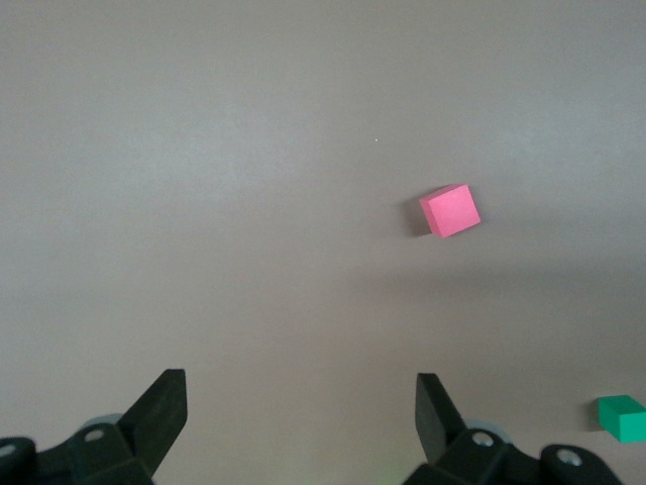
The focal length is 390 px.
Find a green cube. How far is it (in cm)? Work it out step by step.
Position in the image: (624, 418)
Edge pixels: (620, 395), (620, 442)
Size in the image = 442 - 395 = 47 px
Actual size ~ 7.3 cm
Depth = focal length * actual size / size in the image = 390 * 7.3 / 47 = 60.6 cm
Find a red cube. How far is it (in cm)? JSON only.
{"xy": [450, 210], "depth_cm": 55.7}
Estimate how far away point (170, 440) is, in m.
0.136
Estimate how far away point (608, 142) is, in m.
0.593
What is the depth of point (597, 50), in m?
0.574
